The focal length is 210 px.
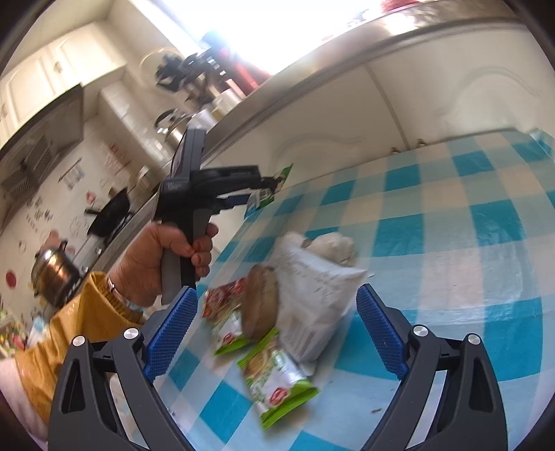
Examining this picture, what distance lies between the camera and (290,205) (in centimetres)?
40.9

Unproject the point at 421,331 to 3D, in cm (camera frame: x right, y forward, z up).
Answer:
(5.6, 6.4, -4.0)

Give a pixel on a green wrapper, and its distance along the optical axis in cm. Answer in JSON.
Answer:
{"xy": [277, 378], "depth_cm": 13.4}

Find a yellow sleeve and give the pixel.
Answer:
(69, 318)

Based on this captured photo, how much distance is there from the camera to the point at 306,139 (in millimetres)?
379

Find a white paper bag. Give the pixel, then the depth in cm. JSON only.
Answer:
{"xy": [312, 291], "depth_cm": 16.5}

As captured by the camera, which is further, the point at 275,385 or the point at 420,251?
the point at 420,251

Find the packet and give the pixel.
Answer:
(281, 178)

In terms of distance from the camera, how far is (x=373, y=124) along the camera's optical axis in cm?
30.2

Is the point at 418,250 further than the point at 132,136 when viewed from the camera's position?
No

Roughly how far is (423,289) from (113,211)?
105.4 cm

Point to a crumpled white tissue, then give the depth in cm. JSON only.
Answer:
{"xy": [330, 244], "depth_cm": 20.0}

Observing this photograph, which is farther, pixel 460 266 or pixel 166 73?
pixel 166 73

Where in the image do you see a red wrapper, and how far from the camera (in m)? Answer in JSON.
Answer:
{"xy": [222, 296], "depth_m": 0.279}

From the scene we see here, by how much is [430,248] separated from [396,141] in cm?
23.0

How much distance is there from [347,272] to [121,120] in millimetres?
1351

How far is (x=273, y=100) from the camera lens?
325 mm

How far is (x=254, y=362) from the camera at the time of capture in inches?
6.37

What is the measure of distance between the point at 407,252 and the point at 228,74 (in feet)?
2.77

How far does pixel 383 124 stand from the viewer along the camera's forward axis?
0.29 metres

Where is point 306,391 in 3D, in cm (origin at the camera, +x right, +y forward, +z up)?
(1.9, 11.8, -11.3)

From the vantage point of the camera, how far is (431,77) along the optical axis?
19.2cm

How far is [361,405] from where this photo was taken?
100 mm
